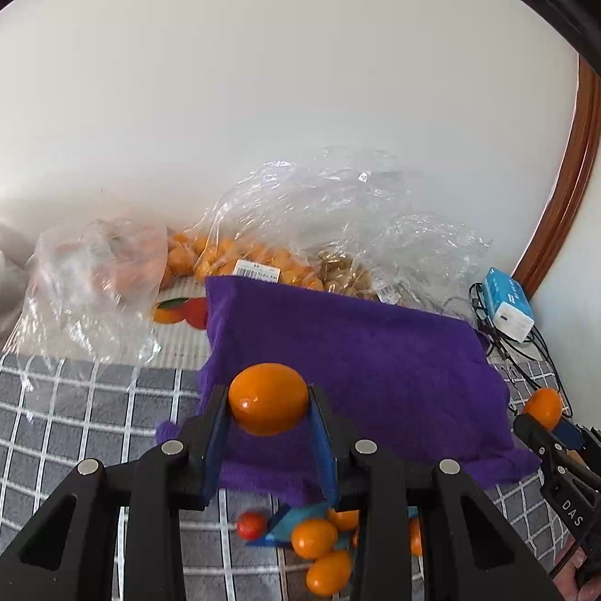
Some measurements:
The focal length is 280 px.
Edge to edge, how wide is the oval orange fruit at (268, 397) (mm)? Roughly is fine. Maybe 31 mm.
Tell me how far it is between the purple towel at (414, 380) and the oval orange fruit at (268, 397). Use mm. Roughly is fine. Roughly 257 mm.
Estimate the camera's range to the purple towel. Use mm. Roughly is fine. Close to 291 mm.
